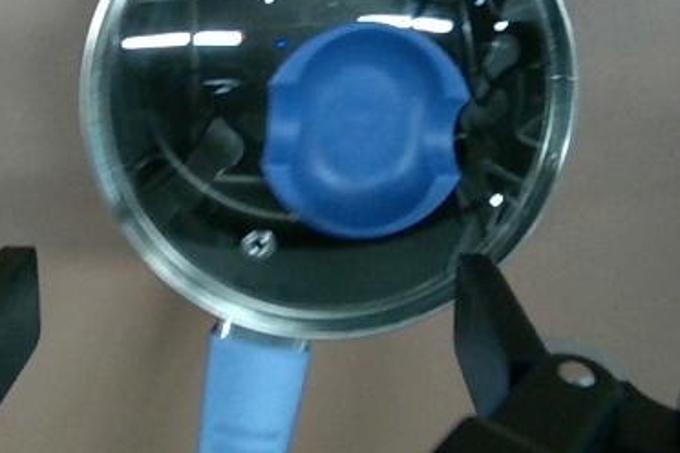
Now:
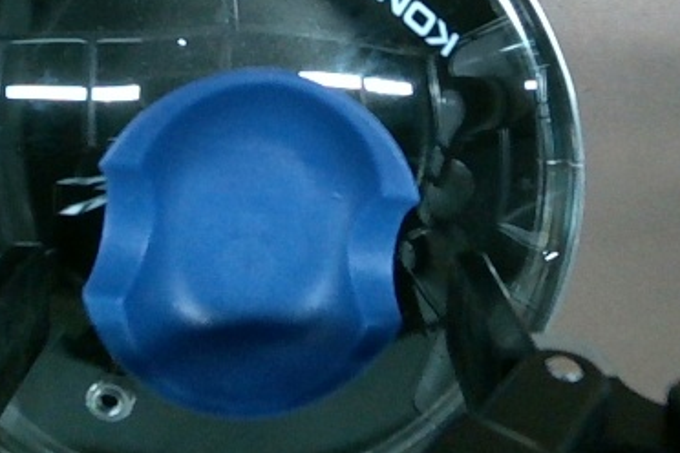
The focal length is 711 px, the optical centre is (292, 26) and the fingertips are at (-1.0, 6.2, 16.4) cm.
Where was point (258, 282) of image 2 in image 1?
[370, 156]
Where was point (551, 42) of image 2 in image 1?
out of view
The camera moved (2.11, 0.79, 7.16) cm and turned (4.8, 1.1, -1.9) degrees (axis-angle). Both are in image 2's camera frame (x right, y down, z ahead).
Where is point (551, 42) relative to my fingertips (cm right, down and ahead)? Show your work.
Match in image 1: out of view, so can't triangulate
Estimated depth ≈ 18.4 cm
Right of the camera = (x - centre x) · depth / focal length = (551 - 292) · 18.4 / 711 = 6.7 cm
Down from the camera = (y - centre y) · depth / focal length = (42 - 26) · 18.4 / 711 = 0.4 cm
From the fingertips = (right, down, depth) - fingertips = (6.7, 0.4, 18.4) - (-1.0, 6.2, 16.4) = (7.7, -5.8, 2.0) cm
Between the fingers? no
